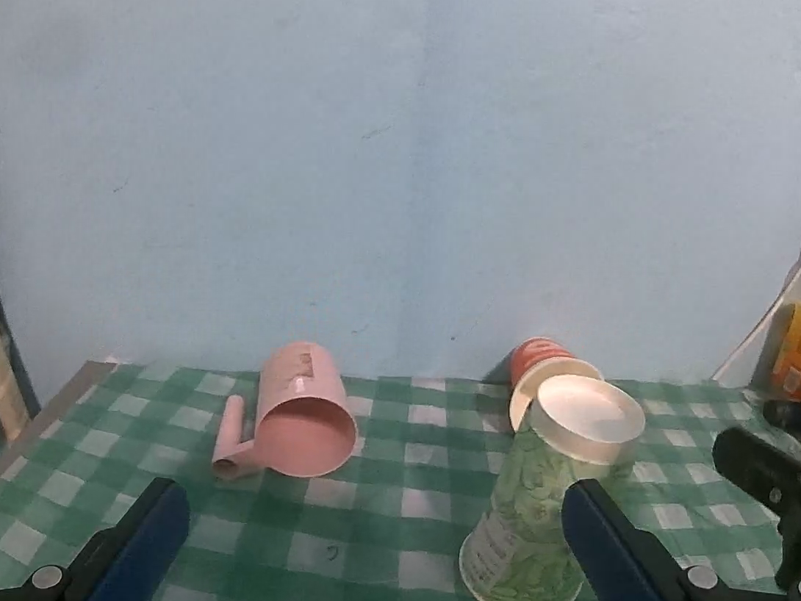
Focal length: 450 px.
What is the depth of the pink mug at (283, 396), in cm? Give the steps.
True span ≈ 10.3 cm
Edges: (282, 347), (285, 475)
Apparent span = sqrt((285 - 282)^2 + (475 - 347)^2) = 128 px
Depth = focal length * true span / apparent span = 450 * 10.3 / 128 = 36.2 cm
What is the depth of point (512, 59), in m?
0.329
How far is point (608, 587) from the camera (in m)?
0.076
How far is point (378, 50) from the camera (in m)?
0.329
